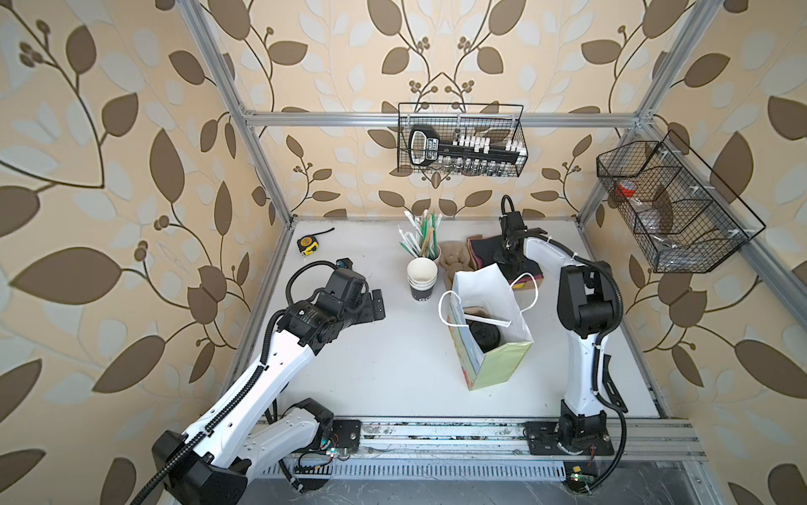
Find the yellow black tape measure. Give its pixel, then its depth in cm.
(306, 245), 111.0 cm
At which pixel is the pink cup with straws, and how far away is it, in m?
(425, 243), 0.934 m
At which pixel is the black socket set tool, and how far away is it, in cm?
(425, 148), 85.8 cm
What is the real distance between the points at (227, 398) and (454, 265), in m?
0.727
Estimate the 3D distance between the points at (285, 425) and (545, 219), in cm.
111.5
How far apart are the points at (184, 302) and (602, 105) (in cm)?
124.2
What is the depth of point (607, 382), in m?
0.832
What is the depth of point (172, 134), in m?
0.690
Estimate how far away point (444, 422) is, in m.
0.786
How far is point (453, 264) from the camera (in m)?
1.035
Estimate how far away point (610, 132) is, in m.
0.981
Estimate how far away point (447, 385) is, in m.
0.842
